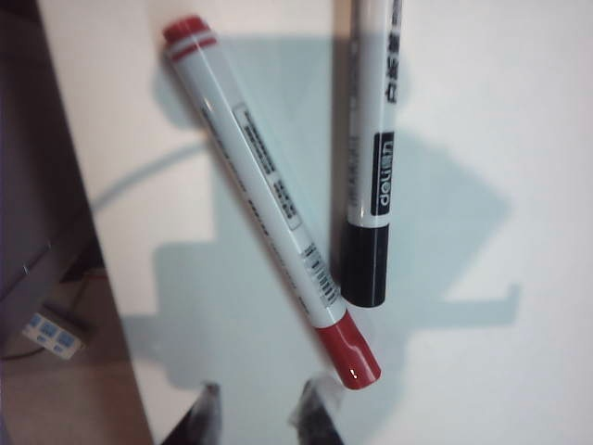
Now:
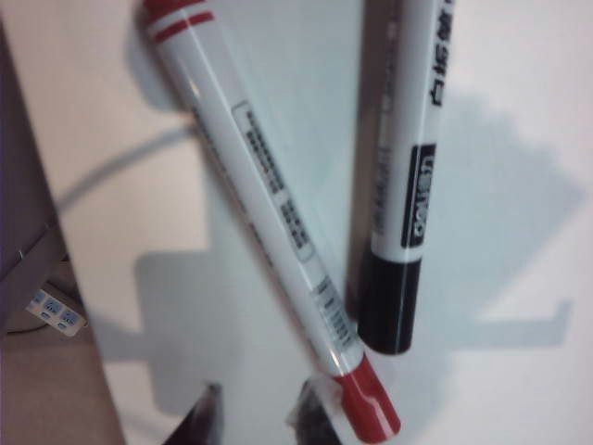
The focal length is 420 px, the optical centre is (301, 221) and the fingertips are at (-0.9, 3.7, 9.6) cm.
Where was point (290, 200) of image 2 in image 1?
[280, 180]
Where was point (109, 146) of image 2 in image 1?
[137, 151]
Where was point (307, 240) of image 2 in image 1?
[295, 213]
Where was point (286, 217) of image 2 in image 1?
[278, 193]
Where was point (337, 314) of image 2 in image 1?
[322, 274]
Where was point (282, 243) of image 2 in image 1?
[275, 214]
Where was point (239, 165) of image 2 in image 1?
[239, 152]
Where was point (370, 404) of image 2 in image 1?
[354, 351]
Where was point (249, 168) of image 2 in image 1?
[247, 154]
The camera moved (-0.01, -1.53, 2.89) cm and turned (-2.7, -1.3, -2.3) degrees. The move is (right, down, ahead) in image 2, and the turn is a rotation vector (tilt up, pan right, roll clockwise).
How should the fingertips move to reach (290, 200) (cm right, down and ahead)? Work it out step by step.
Same point in image 1: (280, 180)
Lens distortion: small
With the camera's turn undone = (280, 180) rotated by (2.7, 1.3, 2.3) degrees = (292, 159)
Disparity in y = 159 - 200 = -41 px
Pixels from centre = 159 - 221 = -62 px
Depth = (focal length * move down - pixels from centre * move ahead) / disparity = (420 * (-1.53) - (-62) * 2.89) / (-41) = (-642.6 - (-179.18)) / (-41) = -463.42 / (-41) = 11.3 cm
Right of the camera = (x - centre x) * depth / focal length = (290 - 301) * 11.3 / 420 = -0.3 cm
Down from the camera = (y - centre y) * depth / focal length = (200 - 221) * 11.3 / 420 = -0.6 cm
From the fingertips = (right, down, depth) - fingertips = (-0.3, -0.6, 11.3) - (-0.9, 3.7, 9.6) = (0.6, -4.3, 1.7) cm
If I closed now, would that point be between the fingertips? no
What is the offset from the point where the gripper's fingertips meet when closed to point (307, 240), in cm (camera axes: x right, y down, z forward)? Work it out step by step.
Same point in image 1: (295, 213)
Lens distortion: small
With the camera's turn undone = (295, 213) rotated by (2.7, 1.3, 2.3) degrees = (305, 193)
Disparity in y = 193 - 240 = -47 px
Pixels from centre = 193 - 221 = -28 px
Depth = (focal length * move down - pixels from centre * move ahead) / disparity = (420 * (-1.53) - (-28) * 2.89) / (-47) = (-642.6 - (-80.92)) / (-47) = -561.68 / (-47) = 12.0 cm
Right of the camera = (x - centre x) * depth / focal length = (307 - 301) * 12.0 / 420 = 0.2 cm
Down from the camera = (y - centre y) * depth / focal length = (240 - 221) * 12.0 / 420 = 0.5 cm
From the fingertips = (right, down, depth) - fingertips = (0.2, 0.5, 12.0) - (-0.9, 3.7, 9.6) = (1.1, -3.2, 2.4) cm
If I closed now, would that point be between the fingertips? no
